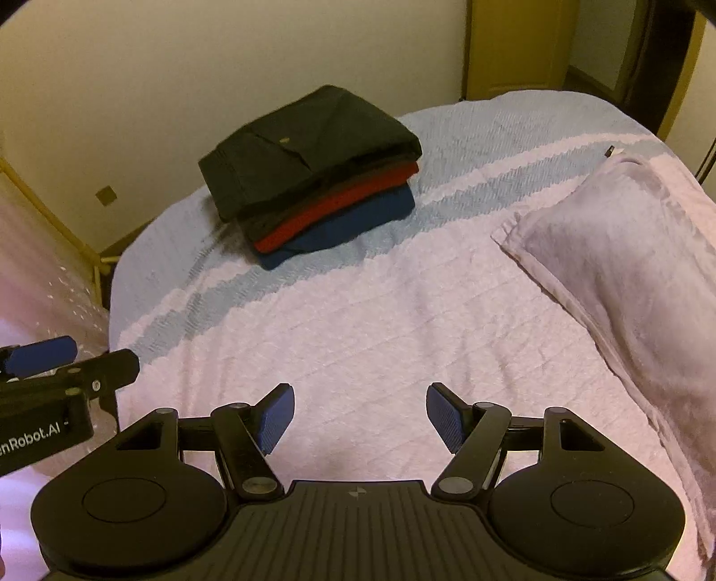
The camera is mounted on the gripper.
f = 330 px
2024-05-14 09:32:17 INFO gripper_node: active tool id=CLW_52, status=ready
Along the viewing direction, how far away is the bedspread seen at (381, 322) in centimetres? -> 46.1 cm
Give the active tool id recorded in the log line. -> The active tool id is CLW_52.
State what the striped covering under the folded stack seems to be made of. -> It seems to be made of woven fabric.
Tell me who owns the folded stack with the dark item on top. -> Can't tell from the photo.
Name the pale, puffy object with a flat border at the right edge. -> A pillow.
